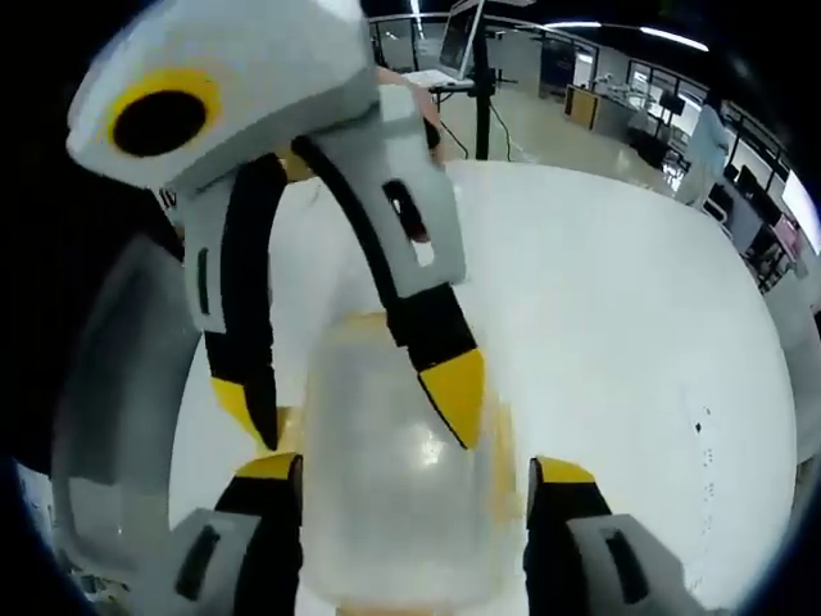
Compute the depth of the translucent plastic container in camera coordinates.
Around 167 mm.
